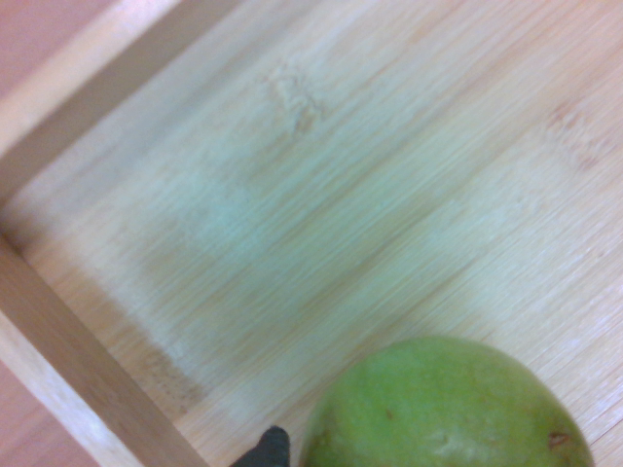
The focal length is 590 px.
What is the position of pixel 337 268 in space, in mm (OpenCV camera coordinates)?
(7, 9, 162)

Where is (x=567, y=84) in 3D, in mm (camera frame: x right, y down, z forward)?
(70, -41, 162)

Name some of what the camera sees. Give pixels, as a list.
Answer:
- apple (447, 410)

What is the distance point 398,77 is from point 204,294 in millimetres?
79

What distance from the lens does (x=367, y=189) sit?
0.161 meters

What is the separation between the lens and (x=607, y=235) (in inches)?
6.54

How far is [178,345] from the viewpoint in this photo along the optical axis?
0.530ft

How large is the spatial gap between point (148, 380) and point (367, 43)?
0.358ft

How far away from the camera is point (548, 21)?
161 mm

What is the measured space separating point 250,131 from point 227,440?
0.085 meters

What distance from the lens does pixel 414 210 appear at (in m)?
0.162

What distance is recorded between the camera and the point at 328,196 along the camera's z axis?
0.161 m

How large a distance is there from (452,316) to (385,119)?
0.058 metres

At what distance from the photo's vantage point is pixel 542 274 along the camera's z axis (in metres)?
0.166

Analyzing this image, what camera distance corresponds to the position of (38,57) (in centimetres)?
15.8
